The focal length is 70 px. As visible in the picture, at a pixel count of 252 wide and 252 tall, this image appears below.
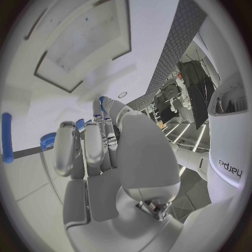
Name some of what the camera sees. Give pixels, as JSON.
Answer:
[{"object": "blue gear", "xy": [48, 140]}, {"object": "long blue peg", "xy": [6, 138]}]

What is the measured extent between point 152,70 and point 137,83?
0.123 feet

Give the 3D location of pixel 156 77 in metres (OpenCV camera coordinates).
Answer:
(0.085, -0.101, 0.159)

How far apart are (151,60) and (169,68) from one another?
101mm

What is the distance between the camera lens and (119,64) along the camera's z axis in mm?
74

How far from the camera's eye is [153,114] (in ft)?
9.62

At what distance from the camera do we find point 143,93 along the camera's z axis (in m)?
0.22

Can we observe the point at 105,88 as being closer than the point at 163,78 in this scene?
Yes

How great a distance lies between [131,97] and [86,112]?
12.4 centimetres

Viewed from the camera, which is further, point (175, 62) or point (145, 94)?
point (145, 94)

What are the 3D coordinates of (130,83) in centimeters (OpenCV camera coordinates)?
(1.4, -6.4, 12.6)

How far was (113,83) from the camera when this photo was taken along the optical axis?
0.10m

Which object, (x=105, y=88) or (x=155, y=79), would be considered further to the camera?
(x=155, y=79)

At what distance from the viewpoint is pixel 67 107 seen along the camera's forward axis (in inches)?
3.71

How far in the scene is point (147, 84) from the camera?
0.552 ft

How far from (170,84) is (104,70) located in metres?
1.74

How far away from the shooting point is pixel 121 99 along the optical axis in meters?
0.18

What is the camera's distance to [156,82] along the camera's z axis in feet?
0.62
